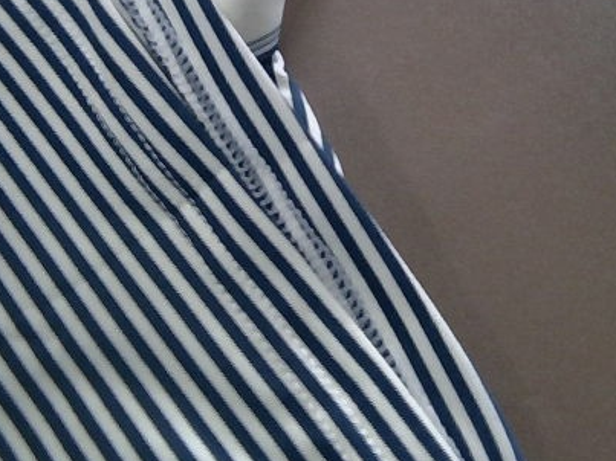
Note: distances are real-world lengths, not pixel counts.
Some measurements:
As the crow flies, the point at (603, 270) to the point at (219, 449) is 101 mm.
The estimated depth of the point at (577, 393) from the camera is 168 mm.
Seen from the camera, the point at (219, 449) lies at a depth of 155 mm.
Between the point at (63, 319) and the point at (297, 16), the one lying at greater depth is the point at (297, 16).
